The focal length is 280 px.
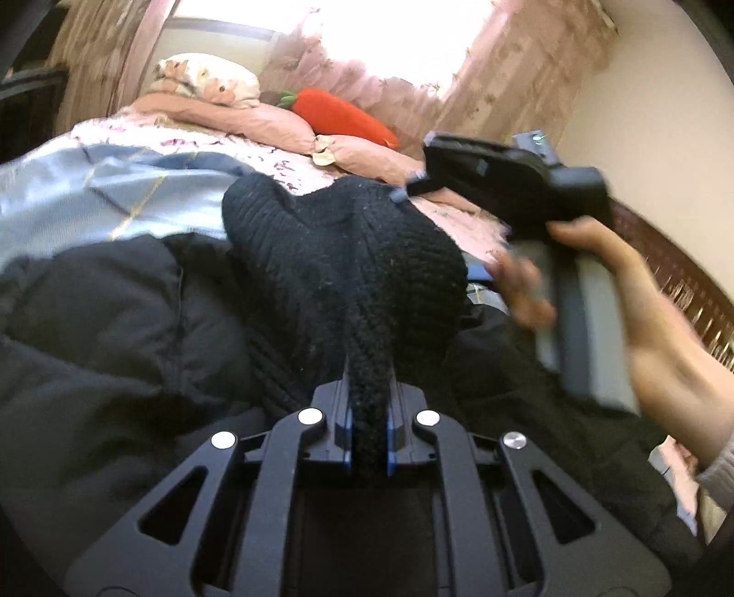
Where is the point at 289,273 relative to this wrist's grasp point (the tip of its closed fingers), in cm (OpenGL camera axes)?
(-3.9, 4.5, -0.6)

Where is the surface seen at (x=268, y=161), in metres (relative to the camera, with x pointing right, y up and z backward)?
(-0.222, 0.297, -0.559)

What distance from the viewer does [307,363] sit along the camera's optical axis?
11.9cm

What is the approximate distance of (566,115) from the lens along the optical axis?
3.867 feet

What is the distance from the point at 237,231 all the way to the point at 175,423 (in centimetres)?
10.9

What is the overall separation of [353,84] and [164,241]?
120.8 cm

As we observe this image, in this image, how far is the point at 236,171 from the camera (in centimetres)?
35.2

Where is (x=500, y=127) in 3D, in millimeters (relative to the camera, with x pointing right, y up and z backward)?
(726, 900, -1211)

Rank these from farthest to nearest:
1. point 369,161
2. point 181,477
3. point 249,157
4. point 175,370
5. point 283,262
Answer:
point 369,161 → point 249,157 → point 283,262 → point 175,370 → point 181,477

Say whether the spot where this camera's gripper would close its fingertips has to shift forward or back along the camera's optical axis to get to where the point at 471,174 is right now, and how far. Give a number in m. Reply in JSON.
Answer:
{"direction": "forward", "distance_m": 0.029}

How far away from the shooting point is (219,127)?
25.86 inches

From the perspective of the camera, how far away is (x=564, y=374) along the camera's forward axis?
0.305 feet

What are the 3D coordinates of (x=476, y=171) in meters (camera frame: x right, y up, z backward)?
(0.069, 0.077, -0.156)

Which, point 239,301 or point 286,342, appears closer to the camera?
point 286,342

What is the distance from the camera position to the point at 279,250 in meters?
0.143

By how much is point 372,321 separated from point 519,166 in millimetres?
122

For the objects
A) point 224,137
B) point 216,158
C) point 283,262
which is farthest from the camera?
point 224,137

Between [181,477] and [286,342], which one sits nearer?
[181,477]

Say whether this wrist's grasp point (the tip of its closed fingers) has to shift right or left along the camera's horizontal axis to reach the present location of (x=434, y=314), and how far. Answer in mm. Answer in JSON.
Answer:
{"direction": "right", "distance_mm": 32}

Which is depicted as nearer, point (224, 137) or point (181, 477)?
point (181, 477)

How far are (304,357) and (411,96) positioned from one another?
1.343 m

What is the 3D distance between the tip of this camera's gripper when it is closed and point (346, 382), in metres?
0.036

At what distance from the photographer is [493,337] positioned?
267 mm

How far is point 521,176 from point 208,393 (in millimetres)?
197

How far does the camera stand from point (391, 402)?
86 millimetres

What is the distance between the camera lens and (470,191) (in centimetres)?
17.0

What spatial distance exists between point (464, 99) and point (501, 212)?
1360 millimetres
